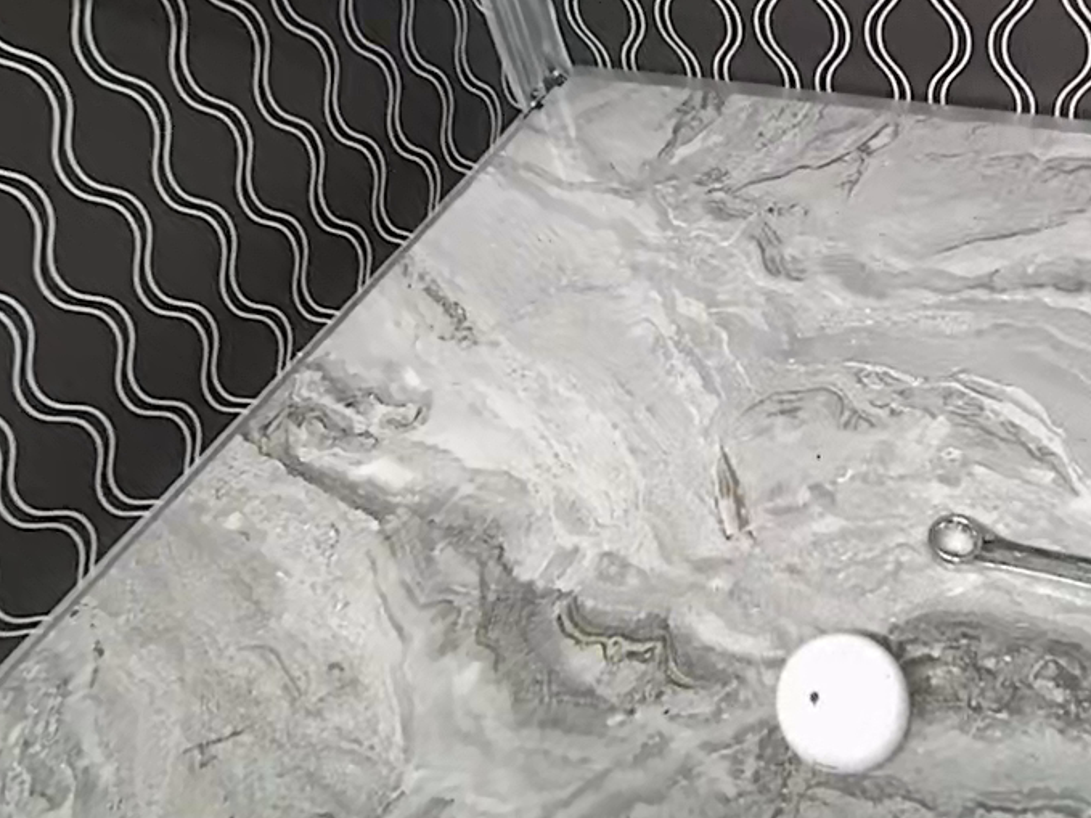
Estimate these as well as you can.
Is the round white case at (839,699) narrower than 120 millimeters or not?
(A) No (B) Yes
(B)
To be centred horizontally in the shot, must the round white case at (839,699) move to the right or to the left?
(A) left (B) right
(A)
